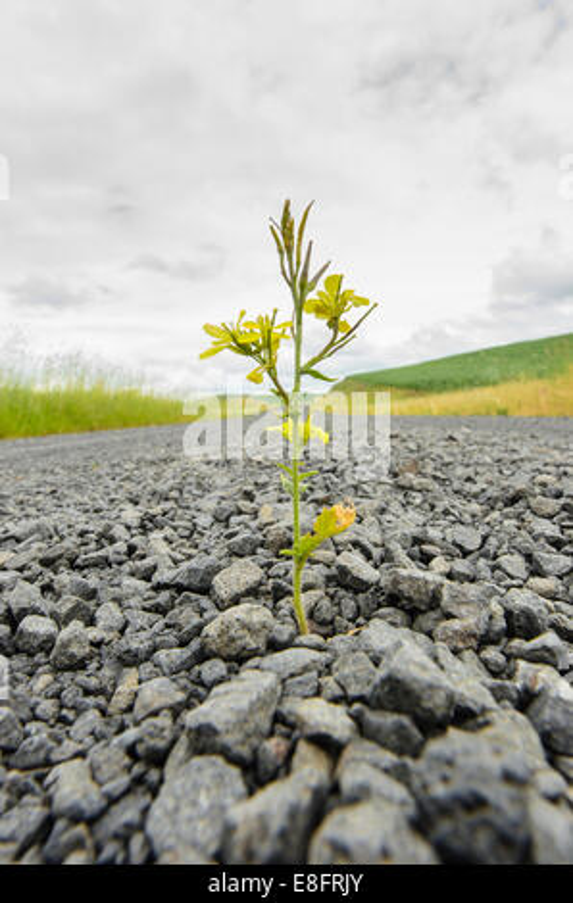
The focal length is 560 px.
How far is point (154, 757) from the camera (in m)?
0.131
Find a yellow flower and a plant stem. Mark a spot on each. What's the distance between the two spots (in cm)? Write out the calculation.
Yellow flower: at (302, 431), depth ~ 16.6 cm
Plant stem: at (295, 462), depth ~ 16.1 cm
Difference in the image plane ~ 0.9 cm
Depth difference = 16.6 - 16.1 = 0.5 cm
Straight-line distance = sqrt(difference in the image plane**2 + depth difference**2) = sqrt(0.9**2 + 0.5**2) = 1.0 cm
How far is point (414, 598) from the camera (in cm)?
18.5
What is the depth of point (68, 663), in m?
0.172
